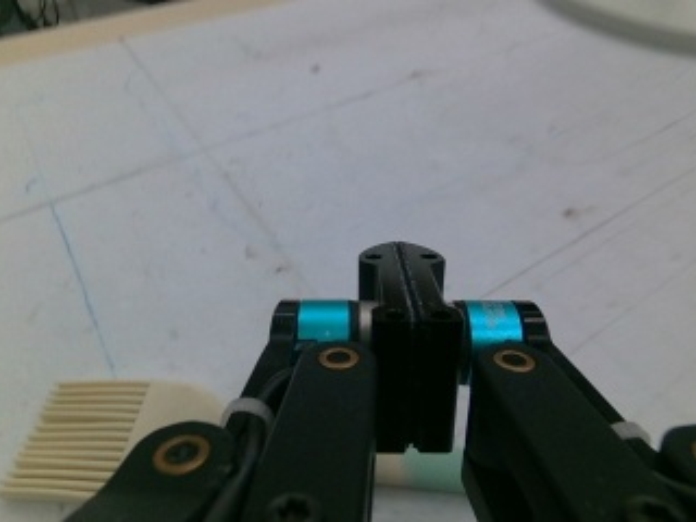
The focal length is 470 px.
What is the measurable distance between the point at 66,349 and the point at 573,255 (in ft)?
0.567

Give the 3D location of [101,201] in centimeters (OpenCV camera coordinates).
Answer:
(-9.8, -2.4, 18.7)

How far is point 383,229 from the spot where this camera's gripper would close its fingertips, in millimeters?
68

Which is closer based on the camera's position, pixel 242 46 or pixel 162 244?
pixel 162 244

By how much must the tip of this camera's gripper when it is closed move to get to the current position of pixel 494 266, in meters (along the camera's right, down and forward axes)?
(0.042, -0.005, 0.054)

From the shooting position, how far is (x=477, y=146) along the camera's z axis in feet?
0.700

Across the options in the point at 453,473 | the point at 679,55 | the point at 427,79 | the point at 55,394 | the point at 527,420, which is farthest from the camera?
the point at 679,55

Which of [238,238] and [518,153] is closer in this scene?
[238,238]

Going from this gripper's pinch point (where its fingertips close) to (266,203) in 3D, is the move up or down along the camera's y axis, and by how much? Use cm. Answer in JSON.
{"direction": "up", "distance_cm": 3.0}

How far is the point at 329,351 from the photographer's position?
0.190 ft

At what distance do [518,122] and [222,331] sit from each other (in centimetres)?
17.0

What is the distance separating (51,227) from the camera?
0.584ft

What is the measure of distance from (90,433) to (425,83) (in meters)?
0.216

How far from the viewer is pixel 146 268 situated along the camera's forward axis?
16.5 centimetres

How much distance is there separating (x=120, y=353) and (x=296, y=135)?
0.122 m

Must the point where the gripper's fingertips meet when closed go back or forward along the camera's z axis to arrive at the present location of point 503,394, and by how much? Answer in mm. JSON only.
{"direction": "back", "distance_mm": 61}

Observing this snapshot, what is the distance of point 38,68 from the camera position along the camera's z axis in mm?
255

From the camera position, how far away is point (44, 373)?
0.139 m

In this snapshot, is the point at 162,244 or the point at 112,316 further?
the point at 162,244

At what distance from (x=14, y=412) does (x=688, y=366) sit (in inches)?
7.78

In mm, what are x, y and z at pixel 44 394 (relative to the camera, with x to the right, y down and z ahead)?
(-87, 38, 135)

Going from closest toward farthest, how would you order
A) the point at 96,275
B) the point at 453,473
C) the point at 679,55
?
the point at 453,473 → the point at 96,275 → the point at 679,55

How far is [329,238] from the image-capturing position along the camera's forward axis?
0.176 m

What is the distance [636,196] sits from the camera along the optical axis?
0.192 m

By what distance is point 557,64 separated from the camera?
266mm

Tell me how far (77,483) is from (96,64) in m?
0.229

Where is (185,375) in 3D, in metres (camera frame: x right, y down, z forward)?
(-0.048, 0.034, 0.139)
